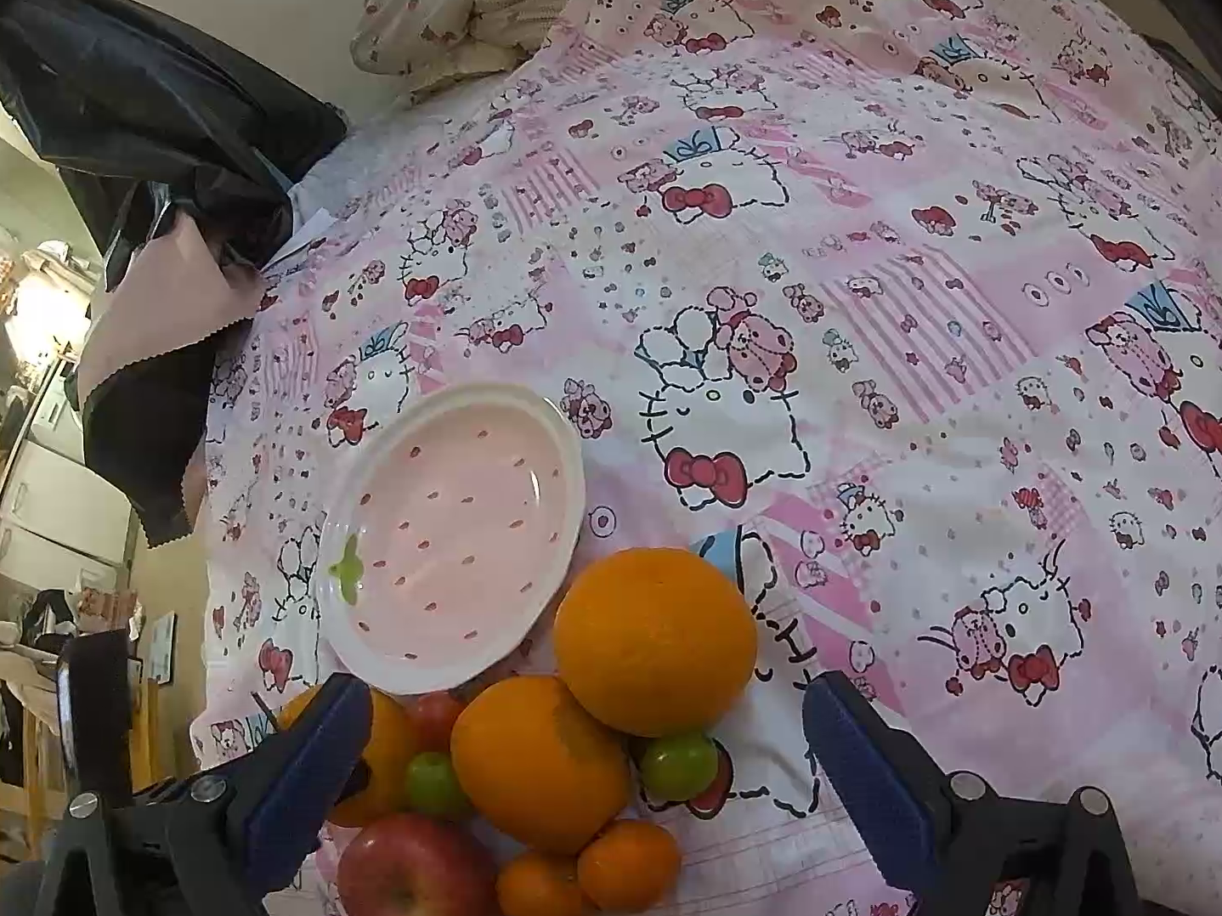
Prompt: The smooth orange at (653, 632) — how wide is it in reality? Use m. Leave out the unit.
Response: 0.078

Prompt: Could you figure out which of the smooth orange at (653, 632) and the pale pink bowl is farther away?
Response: pale pink bowl

